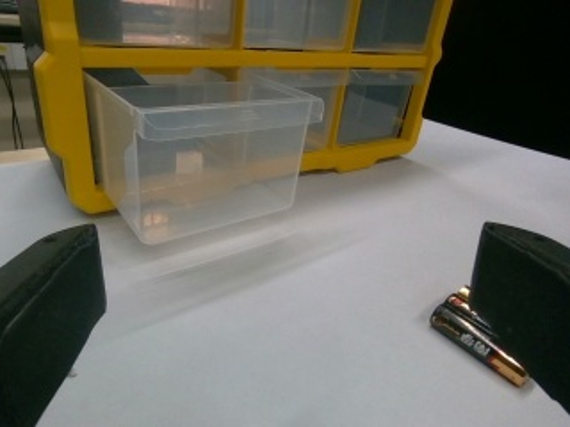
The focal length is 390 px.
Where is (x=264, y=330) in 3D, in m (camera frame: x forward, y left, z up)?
(0.206, 0.011, -0.062)

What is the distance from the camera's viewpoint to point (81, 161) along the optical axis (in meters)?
0.248

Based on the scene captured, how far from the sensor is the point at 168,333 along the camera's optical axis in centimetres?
19.3

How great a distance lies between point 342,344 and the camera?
206mm

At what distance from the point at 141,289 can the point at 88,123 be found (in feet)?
0.379

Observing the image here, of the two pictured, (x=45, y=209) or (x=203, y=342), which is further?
(x=45, y=209)

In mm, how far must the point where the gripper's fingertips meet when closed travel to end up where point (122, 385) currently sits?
110

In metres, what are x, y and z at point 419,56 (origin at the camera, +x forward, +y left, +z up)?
(0.427, -0.142, 0.168)

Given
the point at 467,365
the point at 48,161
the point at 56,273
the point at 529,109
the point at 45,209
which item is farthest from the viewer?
the point at 529,109

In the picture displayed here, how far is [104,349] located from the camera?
17.8cm

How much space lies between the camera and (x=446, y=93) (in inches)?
46.66

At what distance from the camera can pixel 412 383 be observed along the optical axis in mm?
191

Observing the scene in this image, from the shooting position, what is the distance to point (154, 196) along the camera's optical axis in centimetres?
20.9

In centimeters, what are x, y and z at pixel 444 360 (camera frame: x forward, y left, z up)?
(20.8, -8.2, -7.6)

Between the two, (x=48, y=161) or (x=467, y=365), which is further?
(x=48, y=161)

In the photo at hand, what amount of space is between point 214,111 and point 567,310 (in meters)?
0.164

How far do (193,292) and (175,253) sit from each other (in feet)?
0.138

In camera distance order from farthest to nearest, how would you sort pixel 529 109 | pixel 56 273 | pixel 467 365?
pixel 529 109, pixel 467 365, pixel 56 273

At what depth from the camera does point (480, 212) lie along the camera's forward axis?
37.7 cm

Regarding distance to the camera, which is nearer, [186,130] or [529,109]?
[186,130]

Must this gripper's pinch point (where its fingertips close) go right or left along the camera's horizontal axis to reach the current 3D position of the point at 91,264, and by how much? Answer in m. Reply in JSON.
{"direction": "left", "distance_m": 0.040}

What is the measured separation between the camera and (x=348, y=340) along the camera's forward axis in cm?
20.9

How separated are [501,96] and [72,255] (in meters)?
1.210

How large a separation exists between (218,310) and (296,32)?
242 millimetres

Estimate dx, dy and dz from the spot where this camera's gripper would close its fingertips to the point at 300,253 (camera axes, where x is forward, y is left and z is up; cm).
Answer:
(16.1, -1.1, -2.1)

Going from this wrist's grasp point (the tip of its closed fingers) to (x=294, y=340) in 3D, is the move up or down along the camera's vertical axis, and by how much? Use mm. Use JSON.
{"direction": "down", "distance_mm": 59}

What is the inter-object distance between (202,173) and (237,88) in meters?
0.094
